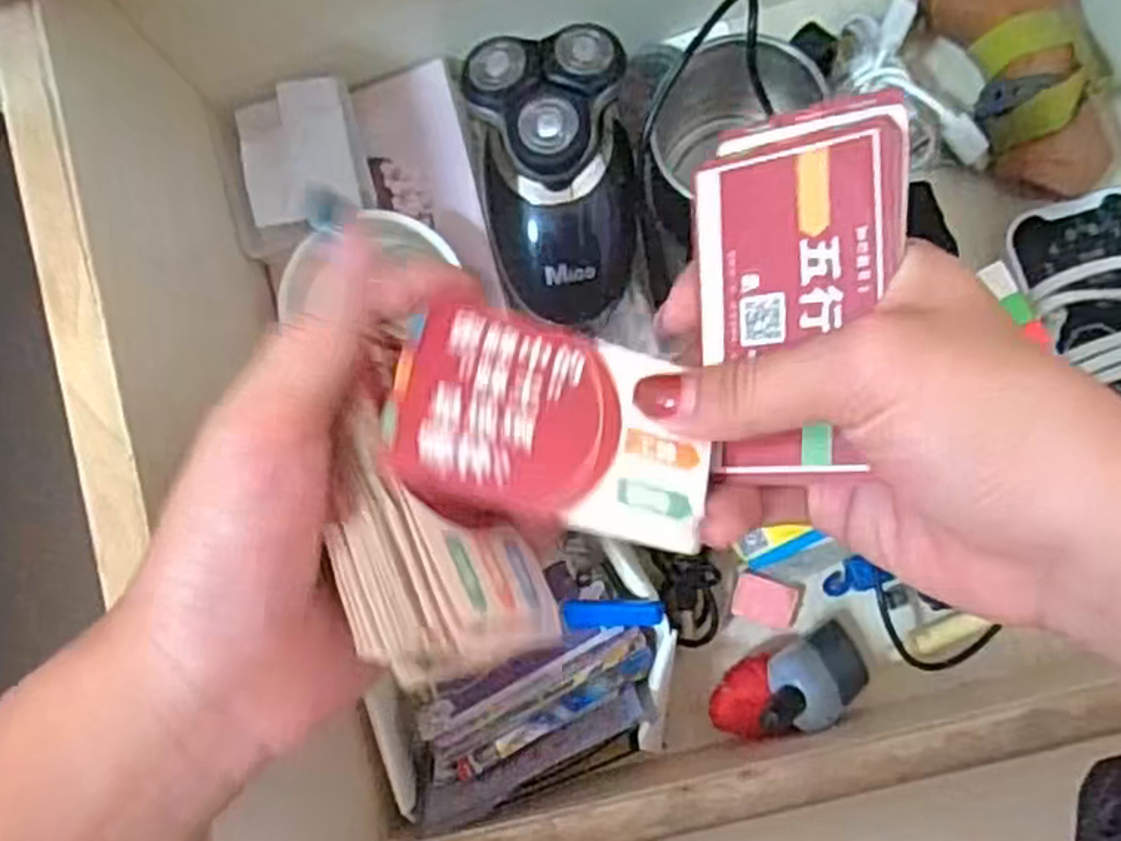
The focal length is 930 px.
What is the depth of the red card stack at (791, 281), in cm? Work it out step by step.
Endpoints: (801, 111), (801, 475)
Physical size ≈ 8.9 cm
Size in pixels = 475 - 111 = 364 px
Depth = focal length * physical size / size in pixels = 930 * 8.9 / 364 = 22.7 cm
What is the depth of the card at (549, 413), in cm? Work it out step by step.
Endpoints: (390, 403), (710, 446)
Physical size ≈ 7.9 cm
Size in pixels = sqrt((710 - 390)^2 + (446 - 403)^2) = 323 px
Depth = focal length * physical size / size in pixels = 930 * 7.9 / 323 = 22.7 cm
